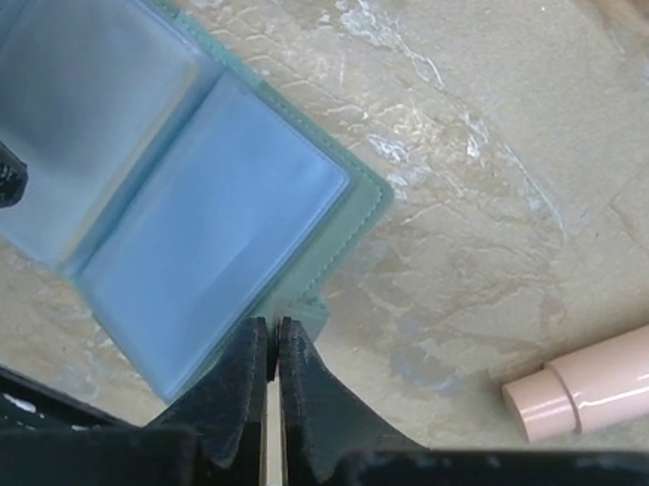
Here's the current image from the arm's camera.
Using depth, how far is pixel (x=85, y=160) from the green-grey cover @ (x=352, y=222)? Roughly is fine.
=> 9cm
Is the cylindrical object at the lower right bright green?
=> No, the cylindrical object at the lower right is pale pink.
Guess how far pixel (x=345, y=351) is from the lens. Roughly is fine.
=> 24cm
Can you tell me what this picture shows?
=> A dark gripper is over a mottled beige surface, with an open green cover holding bluish clear sleeves and a pink cylinder lying nearby.
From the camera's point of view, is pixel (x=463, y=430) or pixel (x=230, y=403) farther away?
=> pixel (x=463, y=430)
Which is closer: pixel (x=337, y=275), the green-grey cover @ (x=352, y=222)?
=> the green-grey cover @ (x=352, y=222)
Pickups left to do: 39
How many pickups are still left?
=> There are 39 pickups left to do.
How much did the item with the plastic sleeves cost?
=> The photo can't tell me what it cost.
